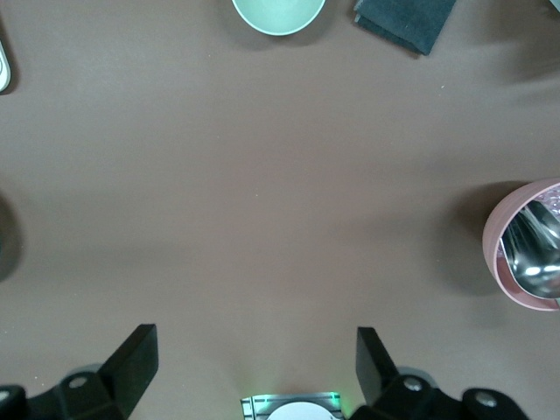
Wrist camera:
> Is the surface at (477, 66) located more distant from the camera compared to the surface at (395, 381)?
yep
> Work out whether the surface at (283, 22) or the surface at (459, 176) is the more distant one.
the surface at (459, 176)
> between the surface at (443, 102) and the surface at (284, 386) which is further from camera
the surface at (284, 386)
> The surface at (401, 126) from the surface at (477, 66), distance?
approx. 129 mm
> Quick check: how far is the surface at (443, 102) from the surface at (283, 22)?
approx. 253 mm
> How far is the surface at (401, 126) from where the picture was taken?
approx. 500 mm
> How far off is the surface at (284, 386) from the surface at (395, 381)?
approx. 622 mm
